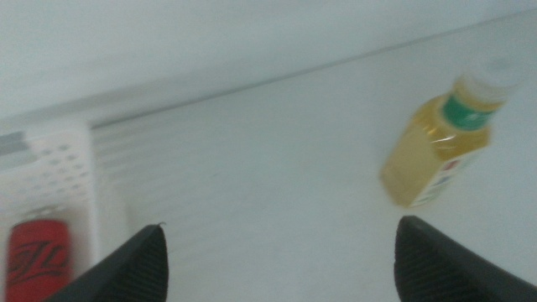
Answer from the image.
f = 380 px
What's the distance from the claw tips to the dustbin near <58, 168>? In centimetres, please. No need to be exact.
31

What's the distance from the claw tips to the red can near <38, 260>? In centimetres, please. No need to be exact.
31

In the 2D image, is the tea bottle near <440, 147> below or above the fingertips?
above

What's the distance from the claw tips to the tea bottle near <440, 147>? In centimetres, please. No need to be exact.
26

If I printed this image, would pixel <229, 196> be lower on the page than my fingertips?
no

